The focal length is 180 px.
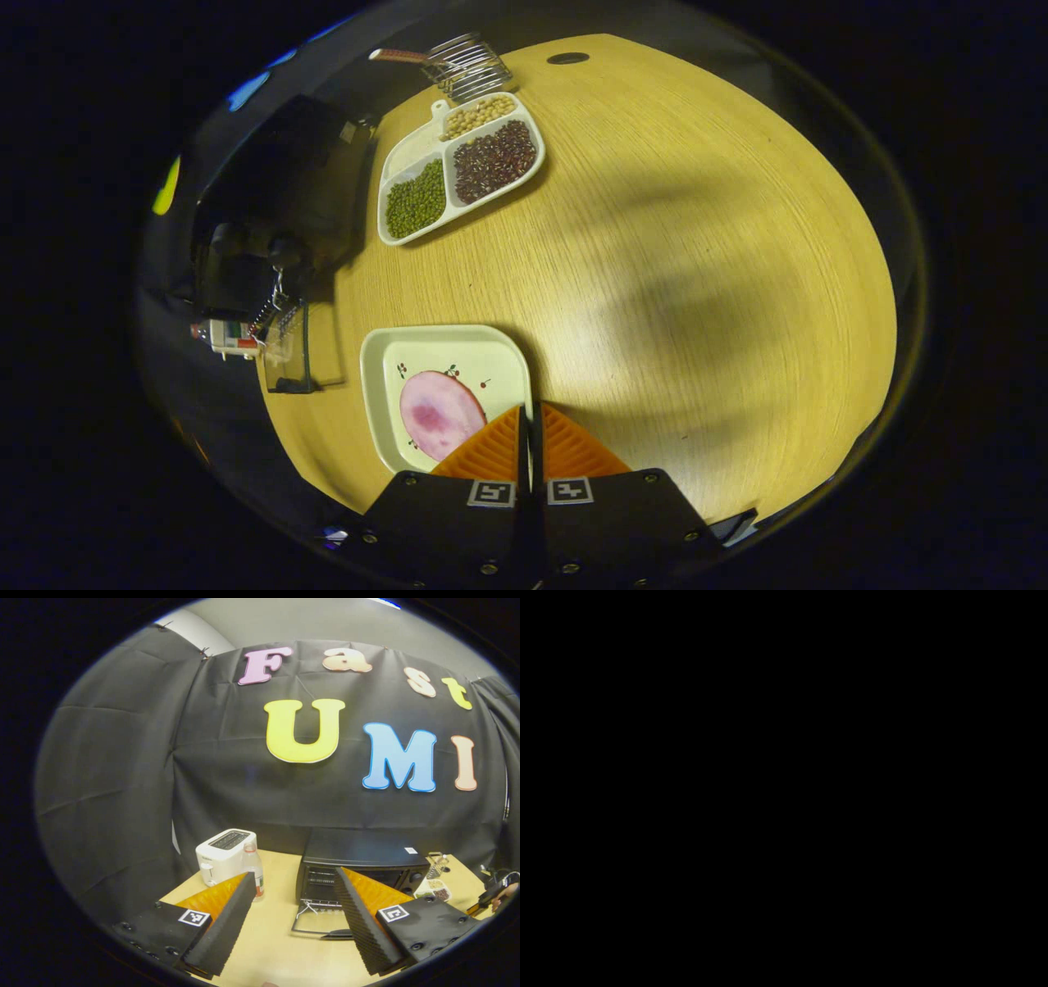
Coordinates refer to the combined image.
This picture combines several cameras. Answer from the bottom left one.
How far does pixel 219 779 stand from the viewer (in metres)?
0.820

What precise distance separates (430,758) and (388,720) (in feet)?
0.901

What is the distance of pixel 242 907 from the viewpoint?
0.099 meters

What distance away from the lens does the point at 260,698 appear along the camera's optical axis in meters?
0.741

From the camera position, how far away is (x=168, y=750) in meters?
0.792

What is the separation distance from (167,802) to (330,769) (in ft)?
2.620

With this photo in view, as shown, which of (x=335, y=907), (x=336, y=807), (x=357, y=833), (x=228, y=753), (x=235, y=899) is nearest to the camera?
(x=235, y=899)

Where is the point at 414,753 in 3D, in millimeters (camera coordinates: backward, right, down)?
(-496, 637, -201)

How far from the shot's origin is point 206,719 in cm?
81.4

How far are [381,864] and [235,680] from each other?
1.126m

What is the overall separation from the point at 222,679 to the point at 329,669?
1.957 feet

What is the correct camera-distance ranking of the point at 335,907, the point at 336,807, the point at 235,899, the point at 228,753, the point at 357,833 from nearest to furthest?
the point at 235,899
the point at 335,907
the point at 357,833
the point at 336,807
the point at 228,753

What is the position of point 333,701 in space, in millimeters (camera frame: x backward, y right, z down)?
(-625, 305, -471)

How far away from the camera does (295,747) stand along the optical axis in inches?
26.93

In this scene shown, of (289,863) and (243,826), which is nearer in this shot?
(289,863)

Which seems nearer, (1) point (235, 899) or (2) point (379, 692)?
(1) point (235, 899)

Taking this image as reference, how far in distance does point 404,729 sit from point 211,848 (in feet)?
3.095

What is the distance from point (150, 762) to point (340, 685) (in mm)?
981

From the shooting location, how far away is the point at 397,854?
32.3 centimetres

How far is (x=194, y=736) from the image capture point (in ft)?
2.722

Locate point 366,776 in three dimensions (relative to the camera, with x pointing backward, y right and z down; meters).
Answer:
(-0.596, 0.422, -0.076)

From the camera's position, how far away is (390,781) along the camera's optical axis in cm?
56.1

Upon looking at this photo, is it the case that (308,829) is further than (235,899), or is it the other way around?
(308,829)
